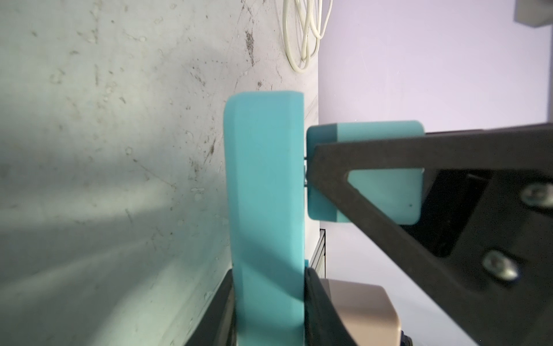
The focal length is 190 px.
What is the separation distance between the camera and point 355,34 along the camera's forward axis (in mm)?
509

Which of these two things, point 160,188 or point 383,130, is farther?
point 160,188

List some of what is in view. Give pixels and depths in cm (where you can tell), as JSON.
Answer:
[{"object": "teal plug", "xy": [373, 131], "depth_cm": 7.7}, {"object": "strip", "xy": [266, 179], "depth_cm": 7.2}, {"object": "beige plug", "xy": [358, 306]}]

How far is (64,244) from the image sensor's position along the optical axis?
68 mm

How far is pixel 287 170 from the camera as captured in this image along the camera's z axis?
71mm

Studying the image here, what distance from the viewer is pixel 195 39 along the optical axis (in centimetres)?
12.2

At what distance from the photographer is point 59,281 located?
0.067 meters

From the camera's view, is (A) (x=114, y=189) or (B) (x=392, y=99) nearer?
(A) (x=114, y=189)

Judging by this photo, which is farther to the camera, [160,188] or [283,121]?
[160,188]

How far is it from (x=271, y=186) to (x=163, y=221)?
0.068 metres

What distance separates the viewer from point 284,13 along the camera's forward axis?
25.7cm

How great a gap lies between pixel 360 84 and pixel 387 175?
1.743ft

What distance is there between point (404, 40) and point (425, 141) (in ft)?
1.888

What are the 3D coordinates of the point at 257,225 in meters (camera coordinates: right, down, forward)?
(-0.006, 0.020, 0.074)

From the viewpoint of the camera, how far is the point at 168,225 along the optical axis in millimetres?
105

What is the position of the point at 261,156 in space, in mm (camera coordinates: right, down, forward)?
(-4, -4, 70)

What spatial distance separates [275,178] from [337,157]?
0.082ft

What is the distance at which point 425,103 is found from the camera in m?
0.482
